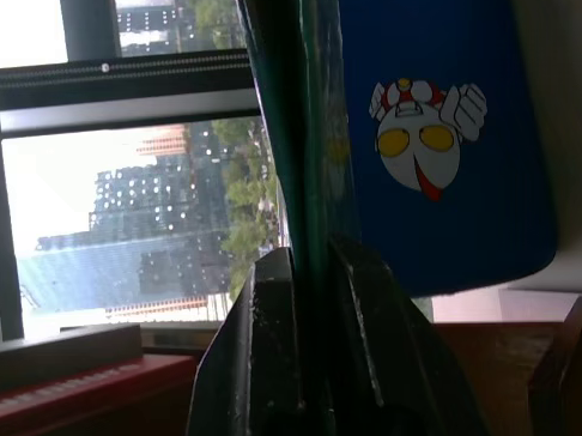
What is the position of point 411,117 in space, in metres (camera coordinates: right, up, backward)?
(0.089, 0.074, -0.357)

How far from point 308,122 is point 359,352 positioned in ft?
0.118

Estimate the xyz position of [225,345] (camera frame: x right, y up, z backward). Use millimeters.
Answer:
(-9, -18, -65)

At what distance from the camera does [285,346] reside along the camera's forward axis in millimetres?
63

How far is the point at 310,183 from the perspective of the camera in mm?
77

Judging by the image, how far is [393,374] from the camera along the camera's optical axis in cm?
6.0

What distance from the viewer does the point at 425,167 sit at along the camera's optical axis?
35.5 centimetres

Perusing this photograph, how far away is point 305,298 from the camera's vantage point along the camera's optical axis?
0.259 ft

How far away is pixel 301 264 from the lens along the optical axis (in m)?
0.079

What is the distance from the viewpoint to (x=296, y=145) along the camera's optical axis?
78mm

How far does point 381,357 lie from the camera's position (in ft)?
0.203

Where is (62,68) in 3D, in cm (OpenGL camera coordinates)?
(-46.1, 30.2, -93.3)

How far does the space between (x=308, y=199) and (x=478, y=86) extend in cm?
34.1

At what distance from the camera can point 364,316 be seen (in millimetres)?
67
